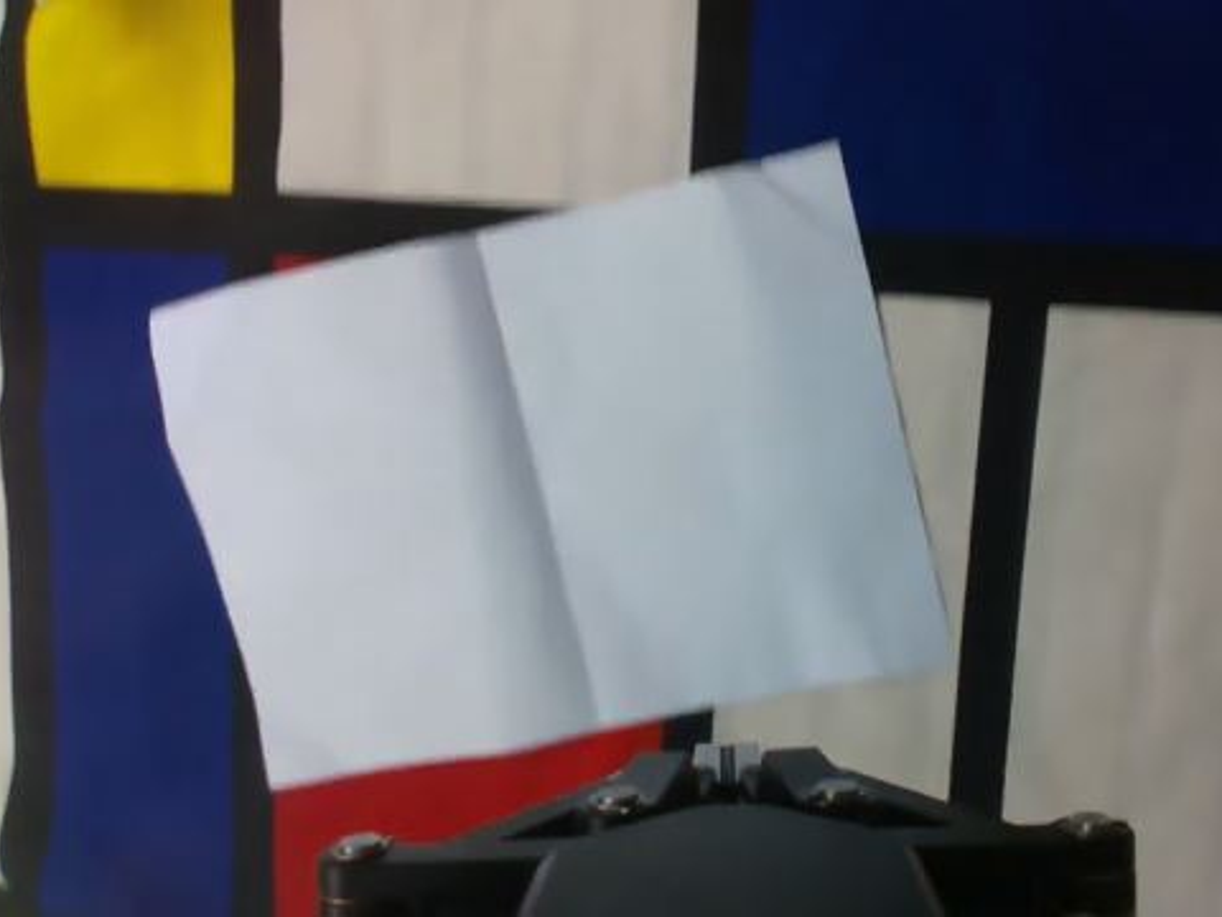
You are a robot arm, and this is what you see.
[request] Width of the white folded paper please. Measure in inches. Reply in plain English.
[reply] 8.0 inches
